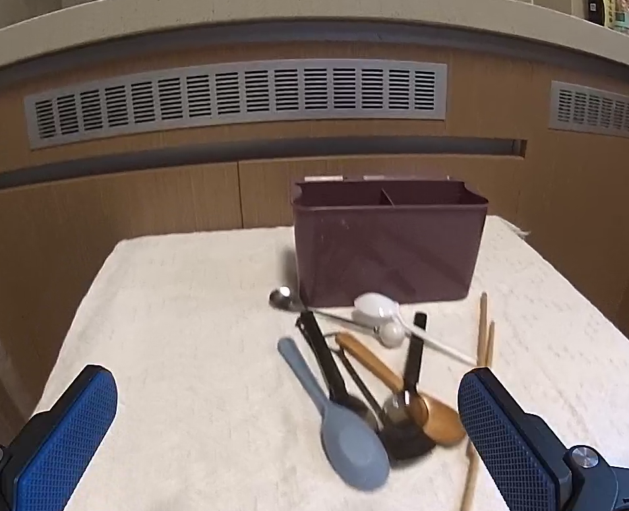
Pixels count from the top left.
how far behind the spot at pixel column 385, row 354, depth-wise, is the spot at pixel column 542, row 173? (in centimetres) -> 25.2
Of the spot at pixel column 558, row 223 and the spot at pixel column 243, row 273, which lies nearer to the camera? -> spot at pixel column 243, row 273
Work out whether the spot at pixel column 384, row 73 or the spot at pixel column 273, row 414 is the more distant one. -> spot at pixel column 384, row 73
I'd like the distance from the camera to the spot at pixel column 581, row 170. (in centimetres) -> 59.0
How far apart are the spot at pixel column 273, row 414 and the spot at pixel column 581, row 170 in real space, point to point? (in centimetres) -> 64.6
